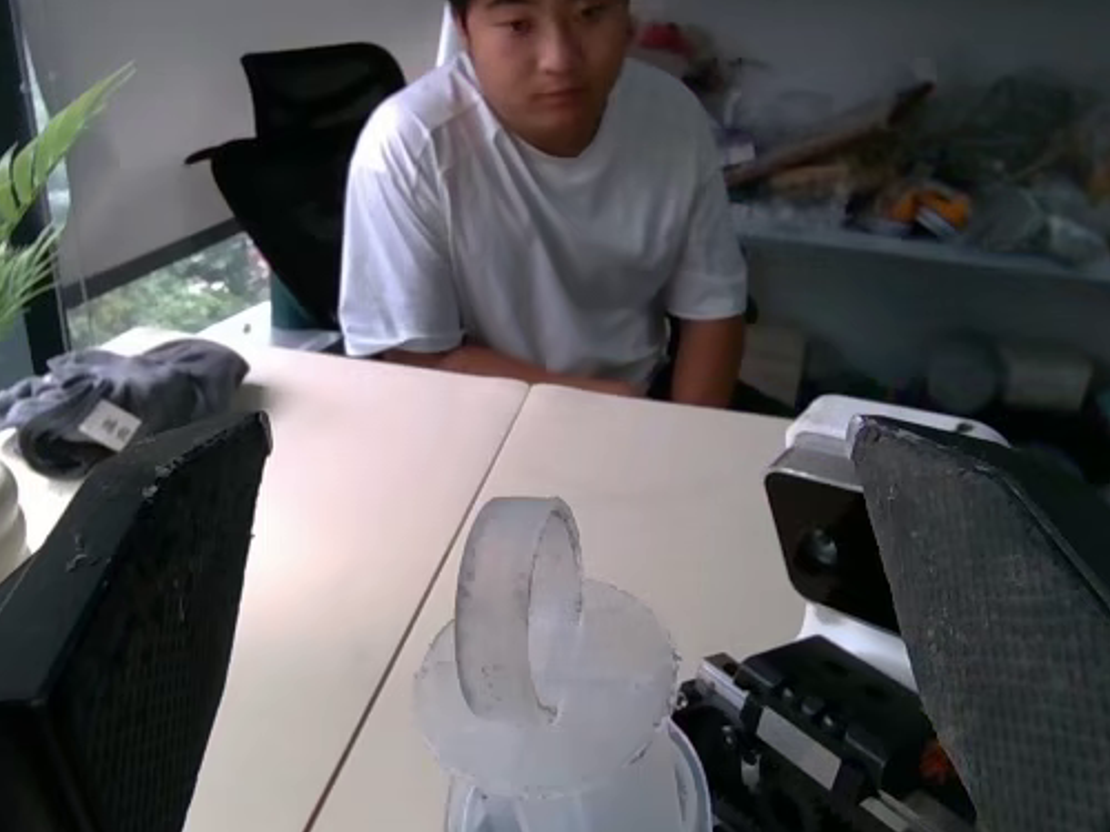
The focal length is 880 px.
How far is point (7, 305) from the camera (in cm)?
39.9
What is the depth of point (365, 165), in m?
0.942
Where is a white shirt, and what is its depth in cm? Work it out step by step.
Pixel: (502, 245)
Edge pixels: (346, 206), (732, 229)
Apparent size = sqrt((732 - 346)^2 + (229 - 206)^2) = 387 px
Real size ≈ 46.1 cm
Depth = focal length * real size / apparent size = 880 * 46.1 / 387 = 104.8 cm
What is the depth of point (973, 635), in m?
0.079
